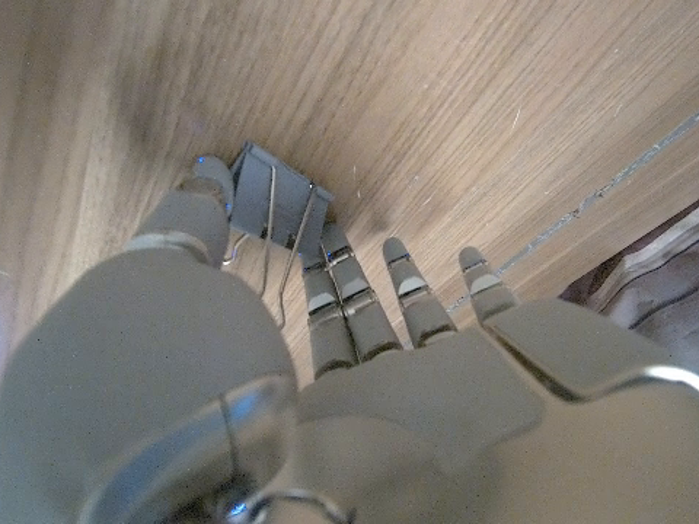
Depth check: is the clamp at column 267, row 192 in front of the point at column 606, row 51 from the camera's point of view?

Yes

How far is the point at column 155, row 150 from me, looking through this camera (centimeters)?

12.4 cm

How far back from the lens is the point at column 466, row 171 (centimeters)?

20.1 cm

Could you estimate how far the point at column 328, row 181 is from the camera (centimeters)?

16.6 cm

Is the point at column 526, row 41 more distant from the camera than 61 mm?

Yes

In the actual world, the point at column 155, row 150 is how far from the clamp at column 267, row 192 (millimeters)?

42 mm

